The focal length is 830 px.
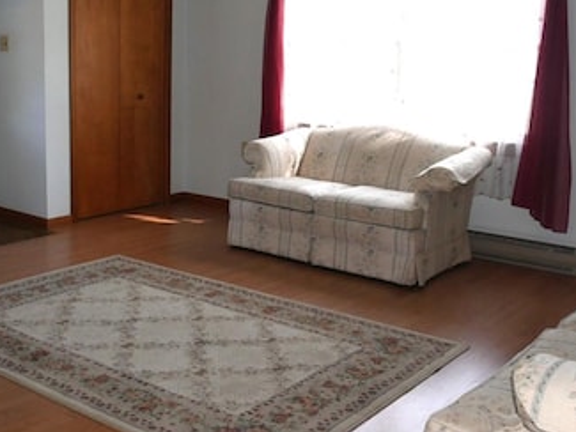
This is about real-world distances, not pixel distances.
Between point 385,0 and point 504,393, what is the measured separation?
13.2 feet

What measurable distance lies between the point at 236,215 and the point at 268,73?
4.41 feet

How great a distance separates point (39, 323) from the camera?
13.4 ft

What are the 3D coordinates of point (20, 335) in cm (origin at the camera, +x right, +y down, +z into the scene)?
(-129, 58, 391)

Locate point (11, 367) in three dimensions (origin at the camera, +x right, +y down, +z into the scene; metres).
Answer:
(-1.21, 0.67, 3.54)

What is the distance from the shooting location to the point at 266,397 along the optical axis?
341 cm

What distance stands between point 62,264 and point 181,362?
5.76 ft

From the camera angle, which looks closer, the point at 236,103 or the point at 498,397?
the point at 498,397

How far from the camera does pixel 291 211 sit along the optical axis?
5.34 metres

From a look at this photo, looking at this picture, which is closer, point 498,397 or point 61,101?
point 498,397

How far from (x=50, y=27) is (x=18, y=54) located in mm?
375

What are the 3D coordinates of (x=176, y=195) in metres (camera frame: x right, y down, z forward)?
(-0.99, -0.18, 7.27)

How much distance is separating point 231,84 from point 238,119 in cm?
30

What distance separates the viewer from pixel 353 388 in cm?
355

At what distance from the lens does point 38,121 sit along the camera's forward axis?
5.99 m

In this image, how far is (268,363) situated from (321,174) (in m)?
2.33

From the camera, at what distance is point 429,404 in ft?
11.4

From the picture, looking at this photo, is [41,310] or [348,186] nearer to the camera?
[41,310]

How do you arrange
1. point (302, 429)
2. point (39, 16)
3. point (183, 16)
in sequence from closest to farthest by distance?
point (302, 429) < point (39, 16) < point (183, 16)

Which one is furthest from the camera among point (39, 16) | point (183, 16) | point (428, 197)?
point (183, 16)

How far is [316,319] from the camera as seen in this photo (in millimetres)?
4352

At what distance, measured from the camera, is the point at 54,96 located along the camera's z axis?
5961mm

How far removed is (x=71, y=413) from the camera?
3183 millimetres
